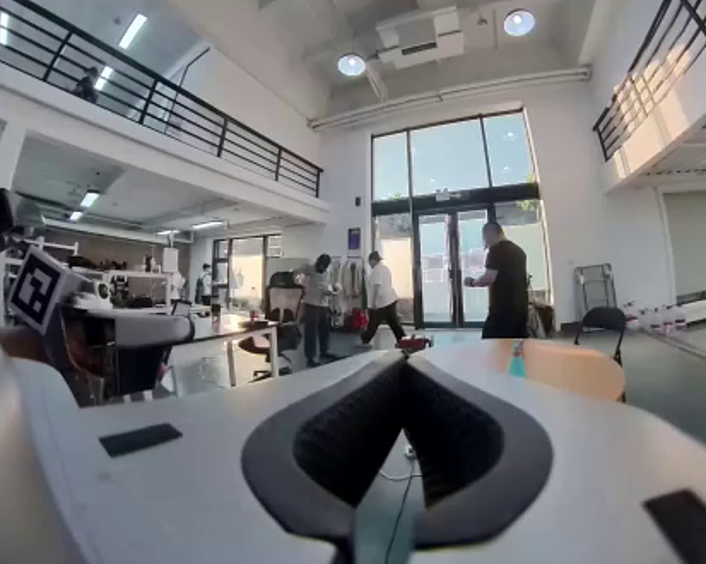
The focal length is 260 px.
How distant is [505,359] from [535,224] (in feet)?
11.693

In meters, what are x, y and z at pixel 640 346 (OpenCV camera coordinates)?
(3.347, 1.026, 1.992)

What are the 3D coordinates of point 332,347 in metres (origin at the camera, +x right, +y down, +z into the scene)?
(-0.296, 0.920, 3.733)

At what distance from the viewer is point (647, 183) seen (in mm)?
2157

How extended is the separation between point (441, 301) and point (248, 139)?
4159 millimetres

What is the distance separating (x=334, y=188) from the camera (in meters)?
4.975

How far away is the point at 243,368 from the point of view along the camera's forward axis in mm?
3126

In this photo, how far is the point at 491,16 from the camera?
2356 mm

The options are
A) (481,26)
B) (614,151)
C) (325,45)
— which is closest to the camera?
(614,151)

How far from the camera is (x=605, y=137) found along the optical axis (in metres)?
2.281

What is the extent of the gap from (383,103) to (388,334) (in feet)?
13.343

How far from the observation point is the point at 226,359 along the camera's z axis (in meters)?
3.341

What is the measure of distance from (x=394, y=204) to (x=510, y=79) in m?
3.070

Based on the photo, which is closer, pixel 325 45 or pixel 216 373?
pixel 216 373

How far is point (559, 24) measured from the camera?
6.527 ft

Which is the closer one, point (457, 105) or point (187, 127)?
point (187, 127)

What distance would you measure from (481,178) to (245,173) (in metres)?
3.782

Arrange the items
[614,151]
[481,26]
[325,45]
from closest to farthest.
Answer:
1. [614,151]
2. [481,26]
3. [325,45]

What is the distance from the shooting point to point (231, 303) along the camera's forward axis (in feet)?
22.688

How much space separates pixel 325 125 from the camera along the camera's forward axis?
473.8cm

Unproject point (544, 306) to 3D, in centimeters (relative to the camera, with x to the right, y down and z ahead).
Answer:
(279.5, 49.6, 323.1)

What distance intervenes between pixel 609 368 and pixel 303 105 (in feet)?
19.134

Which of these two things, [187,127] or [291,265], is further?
[291,265]
